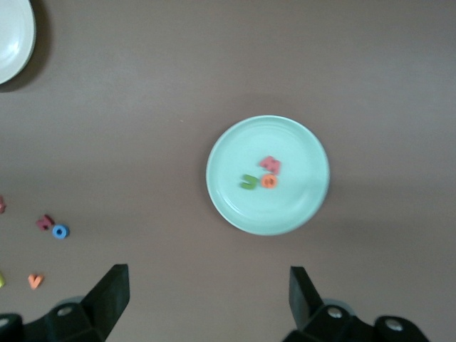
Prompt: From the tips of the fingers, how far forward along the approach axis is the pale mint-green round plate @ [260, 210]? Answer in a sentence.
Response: The approach-axis offset between the TCP and the pale mint-green round plate @ [260, 210] is 0.313 metres.

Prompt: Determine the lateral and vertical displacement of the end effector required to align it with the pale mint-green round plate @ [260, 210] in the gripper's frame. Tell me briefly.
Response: It's 0.067 metres to the right and 0.044 metres down.

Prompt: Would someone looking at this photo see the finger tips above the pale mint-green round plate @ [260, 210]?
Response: No.

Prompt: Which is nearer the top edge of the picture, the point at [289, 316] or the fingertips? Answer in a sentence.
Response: The fingertips are closer to the top edge than the point at [289, 316].

